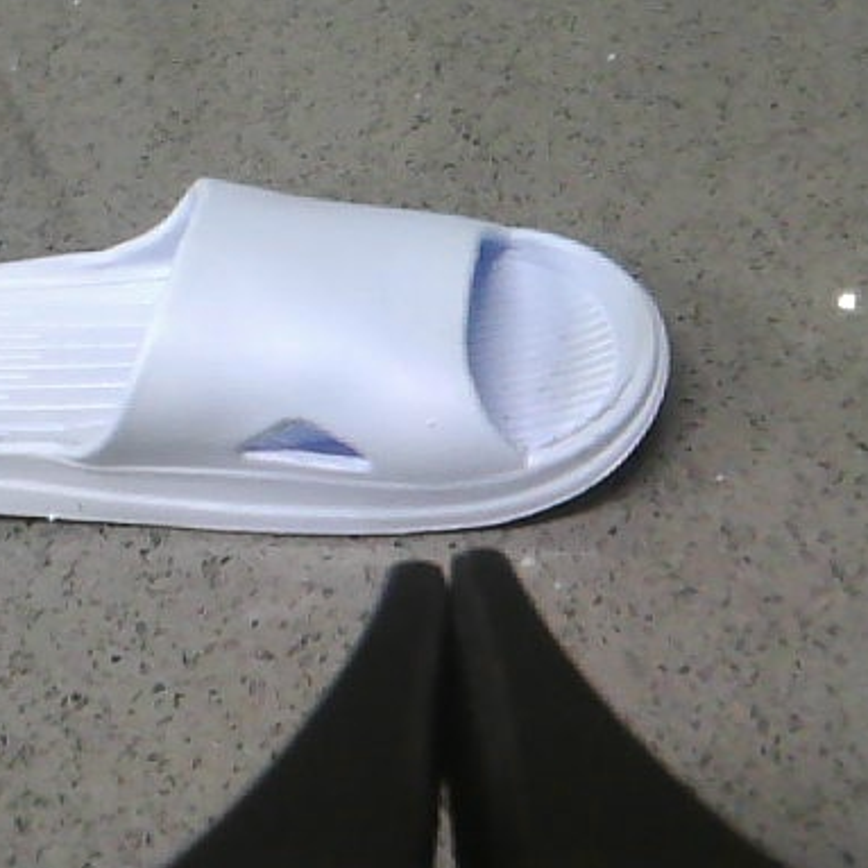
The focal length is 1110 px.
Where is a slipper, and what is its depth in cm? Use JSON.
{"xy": [275, 361], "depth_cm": 26.3}
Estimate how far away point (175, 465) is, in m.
0.277
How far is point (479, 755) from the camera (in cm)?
8.1
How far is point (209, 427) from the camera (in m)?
0.264
